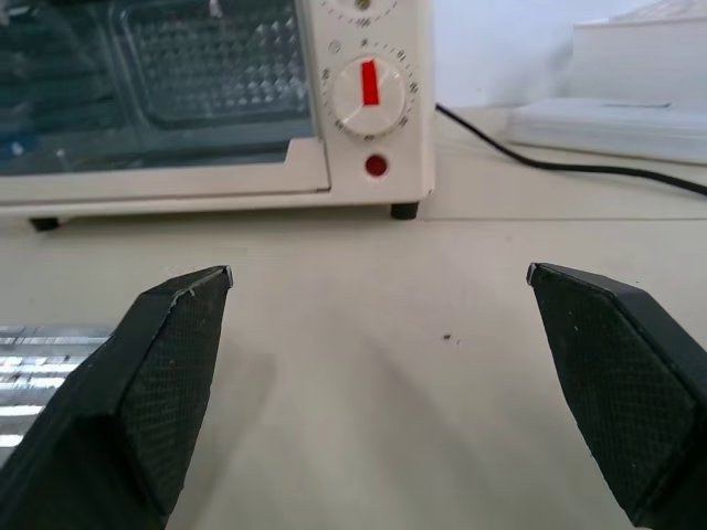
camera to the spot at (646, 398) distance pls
~63 millimetres
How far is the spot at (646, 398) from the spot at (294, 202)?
~214 millimetres
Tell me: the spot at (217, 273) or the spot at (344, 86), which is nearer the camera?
The spot at (217, 273)
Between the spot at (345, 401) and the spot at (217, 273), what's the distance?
~78 millimetres
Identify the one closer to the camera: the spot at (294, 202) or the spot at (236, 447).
The spot at (236, 447)
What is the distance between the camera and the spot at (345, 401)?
~153 millimetres
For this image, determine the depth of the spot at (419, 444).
~133 millimetres
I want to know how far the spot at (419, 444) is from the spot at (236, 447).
~59 millimetres
